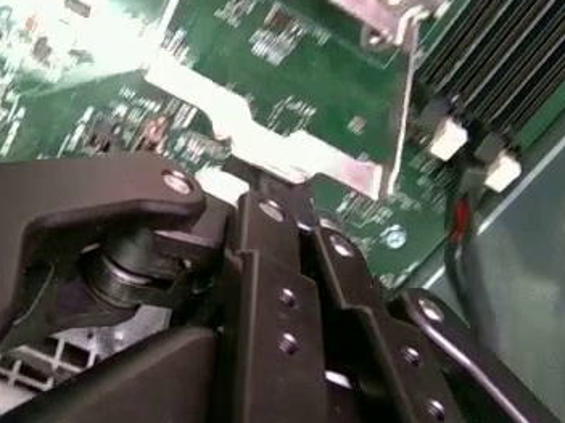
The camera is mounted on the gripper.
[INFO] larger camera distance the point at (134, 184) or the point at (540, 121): the point at (540, 121)
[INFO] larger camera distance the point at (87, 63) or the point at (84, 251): the point at (87, 63)
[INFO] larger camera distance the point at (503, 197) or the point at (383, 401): the point at (503, 197)
